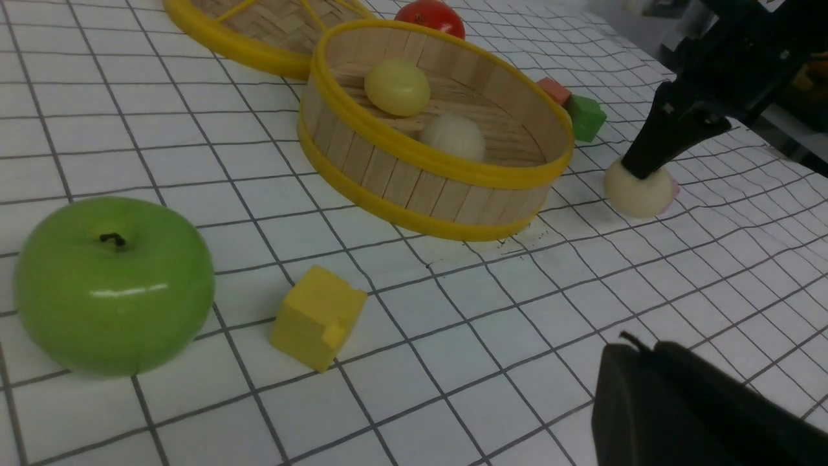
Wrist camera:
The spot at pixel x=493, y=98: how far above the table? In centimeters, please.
3.0 cm.
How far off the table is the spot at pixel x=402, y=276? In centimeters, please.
0.0 cm.
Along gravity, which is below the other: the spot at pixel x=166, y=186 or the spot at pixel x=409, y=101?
The spot at pixel x=166, y=186.
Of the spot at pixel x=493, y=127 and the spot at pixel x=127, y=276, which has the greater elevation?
The spot at pixel x=127, y=276.
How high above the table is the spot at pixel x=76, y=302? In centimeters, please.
5.7 cm.
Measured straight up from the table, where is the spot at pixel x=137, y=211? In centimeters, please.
6.7 cm.
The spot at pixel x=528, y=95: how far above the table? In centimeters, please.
5.1 cm.
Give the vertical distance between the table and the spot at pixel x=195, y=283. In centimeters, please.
5.5 cm.
